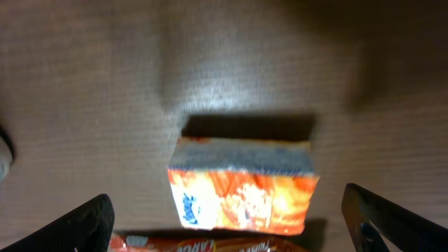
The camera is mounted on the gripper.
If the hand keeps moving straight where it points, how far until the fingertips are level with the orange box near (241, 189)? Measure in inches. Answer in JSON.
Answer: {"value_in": 0.6}
